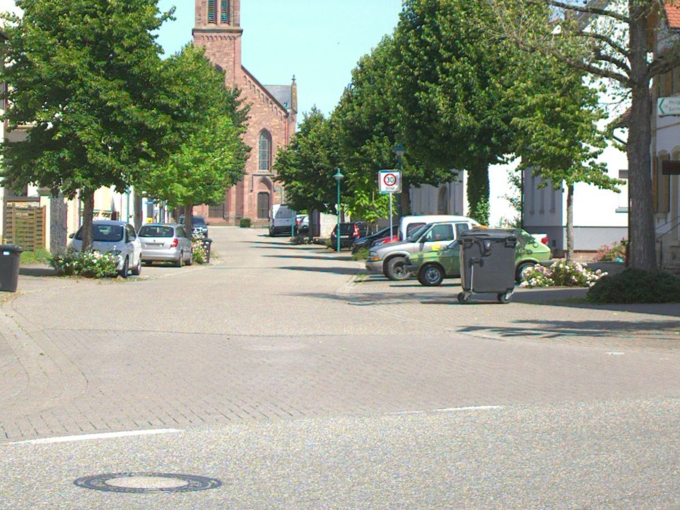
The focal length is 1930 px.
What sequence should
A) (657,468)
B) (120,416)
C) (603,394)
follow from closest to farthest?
(657,468) < (120,416) < (603,394)

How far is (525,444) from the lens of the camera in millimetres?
12260

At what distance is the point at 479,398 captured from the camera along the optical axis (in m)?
15.3

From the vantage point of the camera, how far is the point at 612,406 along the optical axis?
1470 centimetres

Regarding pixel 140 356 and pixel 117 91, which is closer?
pixel 140 356

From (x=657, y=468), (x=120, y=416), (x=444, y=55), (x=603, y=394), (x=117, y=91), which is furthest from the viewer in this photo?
(x=444, y=55)

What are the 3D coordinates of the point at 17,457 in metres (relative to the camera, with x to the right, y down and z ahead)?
(-1.86, 1.17, 11.09)

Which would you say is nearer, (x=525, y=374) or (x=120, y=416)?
(x=120, y=416)

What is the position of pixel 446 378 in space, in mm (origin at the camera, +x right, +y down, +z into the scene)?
(924, 1065, 16743)

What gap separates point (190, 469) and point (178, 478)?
332 millimetres

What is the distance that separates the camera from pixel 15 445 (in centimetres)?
1184

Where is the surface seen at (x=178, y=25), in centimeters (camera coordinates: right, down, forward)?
(-428, -606, 5090)

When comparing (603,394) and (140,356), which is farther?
(140,356)

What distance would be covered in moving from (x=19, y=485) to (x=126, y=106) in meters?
40.1

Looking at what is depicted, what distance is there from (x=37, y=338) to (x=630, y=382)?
748 centimetres

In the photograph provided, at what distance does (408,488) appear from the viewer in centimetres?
1017

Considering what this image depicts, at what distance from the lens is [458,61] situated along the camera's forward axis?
5726 cm

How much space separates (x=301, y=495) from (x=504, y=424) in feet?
12.8

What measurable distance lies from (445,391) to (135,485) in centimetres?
588

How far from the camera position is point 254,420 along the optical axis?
13.4 metres

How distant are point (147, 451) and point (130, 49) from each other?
3913 centimetres

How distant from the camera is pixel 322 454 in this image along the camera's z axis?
11.5 m

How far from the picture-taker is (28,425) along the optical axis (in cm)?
1285
